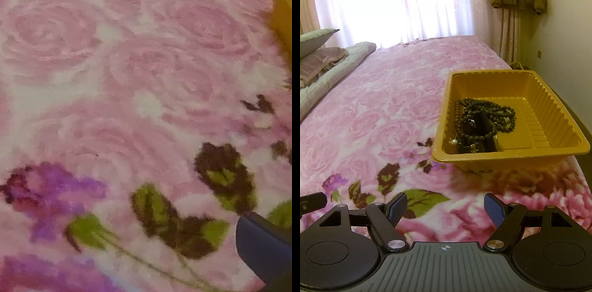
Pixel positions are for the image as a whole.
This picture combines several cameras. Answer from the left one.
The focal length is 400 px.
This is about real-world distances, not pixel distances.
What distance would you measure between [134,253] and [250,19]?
31.3cm

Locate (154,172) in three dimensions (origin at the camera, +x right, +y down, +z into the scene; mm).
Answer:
(5, 17, 253)

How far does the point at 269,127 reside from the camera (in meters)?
0.308

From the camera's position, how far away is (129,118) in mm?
282

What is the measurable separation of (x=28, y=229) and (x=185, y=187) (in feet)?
0.327

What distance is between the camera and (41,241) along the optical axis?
7.97 inches

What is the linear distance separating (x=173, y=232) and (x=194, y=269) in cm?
2.6

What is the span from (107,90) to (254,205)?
0.442 feet

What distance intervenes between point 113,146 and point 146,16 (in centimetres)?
17.8

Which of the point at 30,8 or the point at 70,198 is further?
the point at 30,8

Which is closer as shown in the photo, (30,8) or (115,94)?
(115,94)

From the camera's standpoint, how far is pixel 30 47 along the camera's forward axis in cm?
31.2

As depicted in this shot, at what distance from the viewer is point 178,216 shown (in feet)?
0.762

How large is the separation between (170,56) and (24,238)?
208 mm

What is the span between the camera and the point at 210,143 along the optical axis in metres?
0.282

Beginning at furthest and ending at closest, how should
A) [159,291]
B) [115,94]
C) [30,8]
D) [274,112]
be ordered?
[30,8]
[274,112]
[115,94]
[159,291]

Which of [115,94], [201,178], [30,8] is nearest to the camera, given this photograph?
[201,178]

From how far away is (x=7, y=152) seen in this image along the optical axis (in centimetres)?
23.8

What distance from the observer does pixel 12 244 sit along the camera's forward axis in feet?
0.646

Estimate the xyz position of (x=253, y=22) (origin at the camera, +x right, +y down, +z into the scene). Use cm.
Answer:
(12.1, -13.5, 42.1)

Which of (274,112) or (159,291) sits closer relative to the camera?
(159,291)

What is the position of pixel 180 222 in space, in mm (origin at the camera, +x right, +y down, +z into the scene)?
(20, 44, 230)

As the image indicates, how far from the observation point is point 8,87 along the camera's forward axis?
0.275 metres
